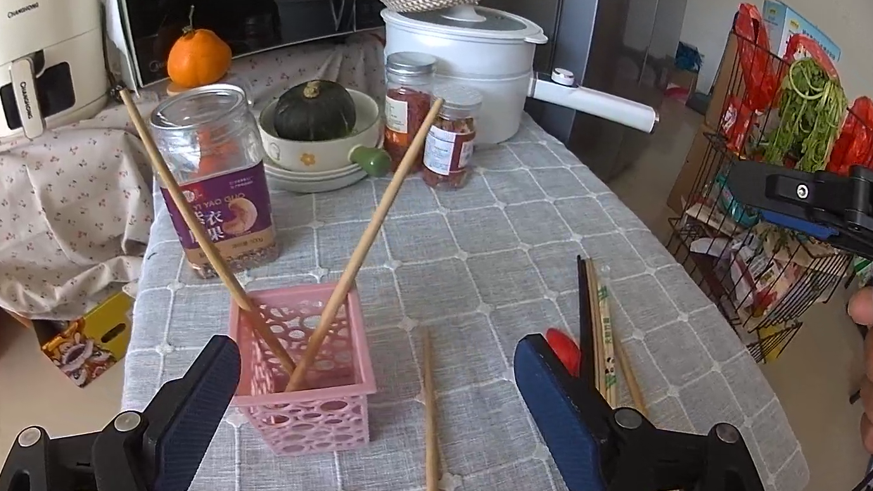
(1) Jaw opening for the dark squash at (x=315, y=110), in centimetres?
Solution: I'd estimate 9.7 cm.
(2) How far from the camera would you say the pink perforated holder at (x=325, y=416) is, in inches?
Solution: 7.9 in, roughly.
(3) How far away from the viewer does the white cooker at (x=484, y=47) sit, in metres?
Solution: 0.434 m.
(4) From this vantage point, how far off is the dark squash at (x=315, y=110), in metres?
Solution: Depth: 0.423 m.
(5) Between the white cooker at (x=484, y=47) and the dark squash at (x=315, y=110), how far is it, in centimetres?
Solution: Close to 22.4 cm.
